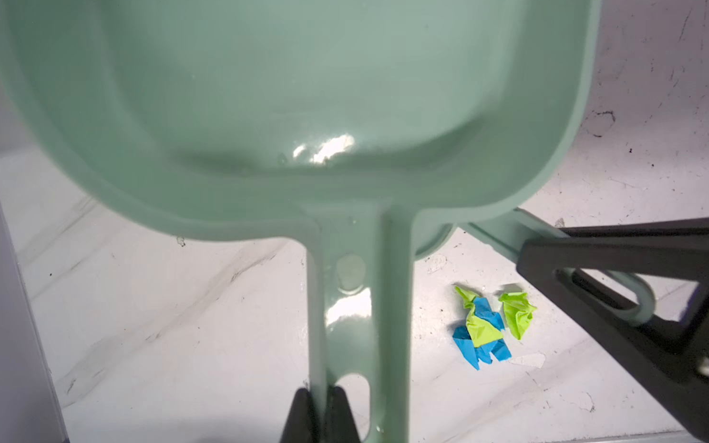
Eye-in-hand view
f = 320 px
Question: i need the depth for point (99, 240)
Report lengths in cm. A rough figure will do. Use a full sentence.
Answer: Relative to the camera, point (99, 240) sits at a depth of 29 cm.

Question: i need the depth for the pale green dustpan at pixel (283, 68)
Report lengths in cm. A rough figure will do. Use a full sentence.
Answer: Relative to the camera, the pale green dustpan at pixel (283, 68) sits at a depth of 9 cm.

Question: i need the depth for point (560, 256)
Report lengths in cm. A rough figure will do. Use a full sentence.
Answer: Relative to the camera, point (560, 256) sits at a depth of 14 cm.

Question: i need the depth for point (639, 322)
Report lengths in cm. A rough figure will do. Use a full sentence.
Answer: Relative to the camera, point (639, 322) sits at a depth of 14 cm.

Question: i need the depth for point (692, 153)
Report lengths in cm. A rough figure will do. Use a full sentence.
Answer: Relative to the camera, point (692, 153) sits at a depth of 29 cm.

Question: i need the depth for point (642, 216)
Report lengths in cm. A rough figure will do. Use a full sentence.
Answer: Relative to the camera, point (642, 216) sits at a depth of 29 cm.

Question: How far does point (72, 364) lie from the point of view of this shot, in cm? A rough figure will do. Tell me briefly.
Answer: The distance from the camera to point (72, 364) is 31 cm.

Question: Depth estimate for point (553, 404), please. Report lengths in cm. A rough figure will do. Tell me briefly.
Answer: Measured from the camera, point (553, 404) is 31 cm away.

